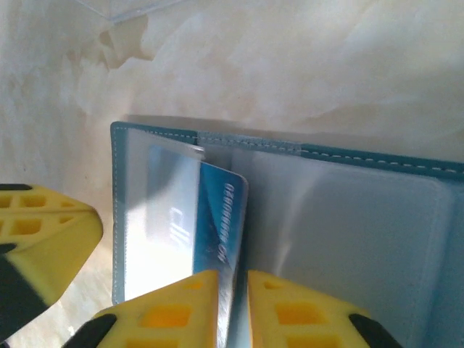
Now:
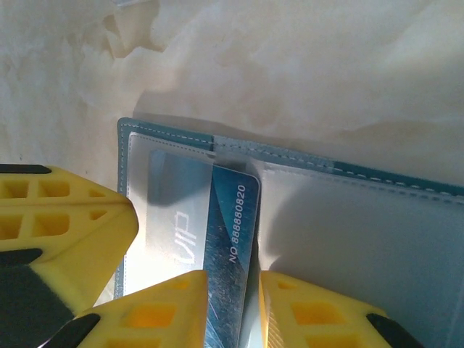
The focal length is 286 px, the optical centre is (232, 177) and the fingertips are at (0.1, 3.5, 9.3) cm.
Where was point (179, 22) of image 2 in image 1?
[165, 33]
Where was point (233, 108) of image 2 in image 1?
[215, 105]
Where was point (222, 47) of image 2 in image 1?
[203, 52]
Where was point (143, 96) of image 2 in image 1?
[136, 101]
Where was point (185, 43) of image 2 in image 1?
[171, 51]
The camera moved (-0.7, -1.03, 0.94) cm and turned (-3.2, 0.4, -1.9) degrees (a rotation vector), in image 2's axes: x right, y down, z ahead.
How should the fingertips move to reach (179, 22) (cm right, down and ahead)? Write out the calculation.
Same point in image 1: (165, 33)
Lens distortion: small
With the camera's turn undone = (165, 33) rotated by (3.2, -0.4, 1.9) degrees = (166, 10)
Parallax in x = 166 - 179 = -13 px
Pixels from centre = 166 - 232 = -66 px
Depth = (focal length · move right - pixels from centre · move ahead) / parallax = (286 · (-0.7) - (-66) · 0.94) / (-13) = (-200.2 - (-62.04)) / (-13) = -138.16 / (-13) = 10.6 cm
Right of the camera = (x - centre x) · depth / focal length = (179 - 232) · 10.6 / 286 = -2.0 cm
Down from the camera = (y - centre y) · depth / focal length = (22 - 177) · 10.6 / 286 = -5.7 cm
Offset = (right, down, depth) - fingertips = (-2.0, -5.7, 10.6) - (0.1, 3.5, 9.3) = (-2.1, -9.2, 1.3) cm
Would the fingertips close on that exact spot? no
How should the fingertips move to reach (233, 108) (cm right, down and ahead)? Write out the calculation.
Same point in image 1: (215, 105)
Lens distortion: small
With the camera's turn undone = (215, 105) rotated by (3.2, -0.4, 1.9) degrees = (215, 87)
Parallax in y = 87 - 108 = -21 px
Pixels from centre = 87 - 177 = -90 px
Depth = (focal length · move down - pixels from centre · move ahead) / parallax = (286 · (-1.03) - (-90) · 0.94) / (-21) = (-294.58 - (-84.6)) / (-21) = -209.98 / (-21) = 10.0 cm
Right of the camera = (x - centre x) · depth / focal length = (233 - 232) · 10.0 / 286 = 0.0 cm
Down from the camera = (y - centre y) · depth / focal length = (108 - 177) · 10.0 / 286 = -2.4 cm
Offset = (right, down, depth) - fingertips = (0.0, -2.4, 10.0) - (0.1, 3.5, 9.3) = (-0.1, -5.9, 0.7) cm
Would the fingertips close on that exact spot? no
